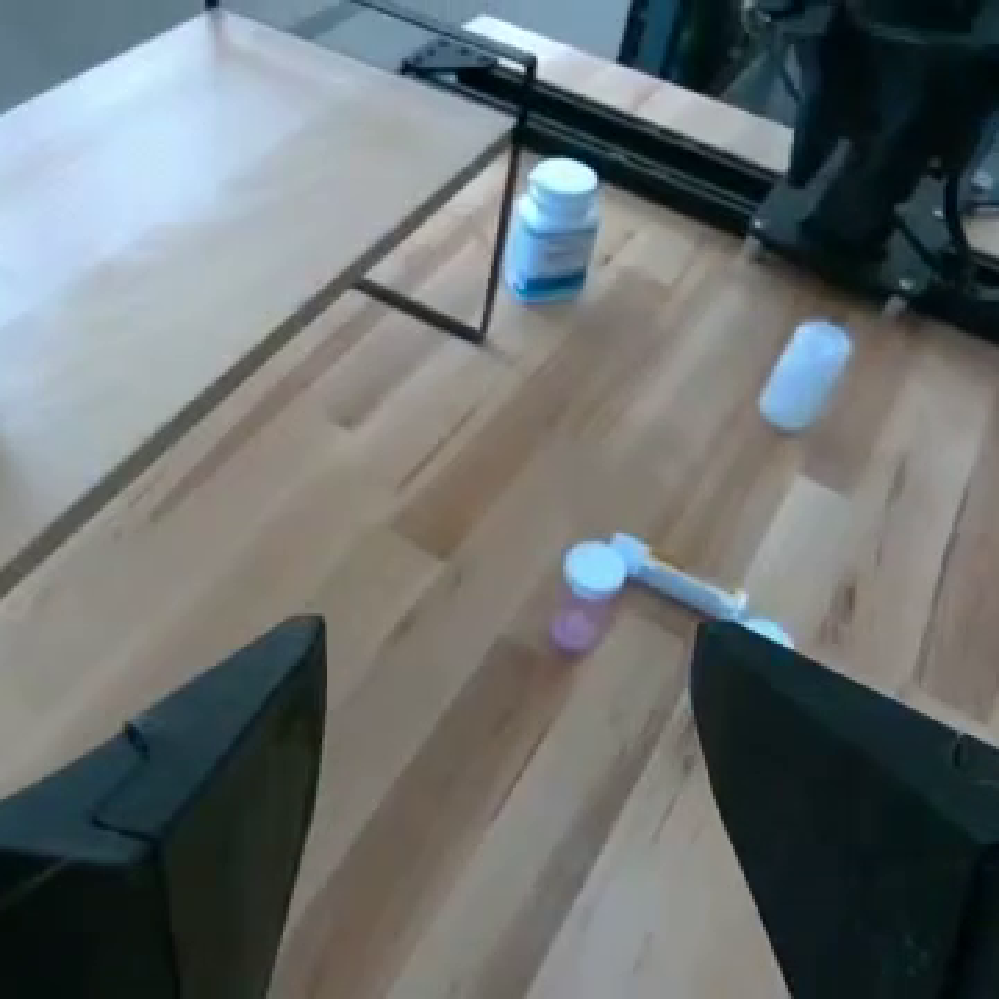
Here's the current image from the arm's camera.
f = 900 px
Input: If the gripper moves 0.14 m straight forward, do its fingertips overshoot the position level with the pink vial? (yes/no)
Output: No
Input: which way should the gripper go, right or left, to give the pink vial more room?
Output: left
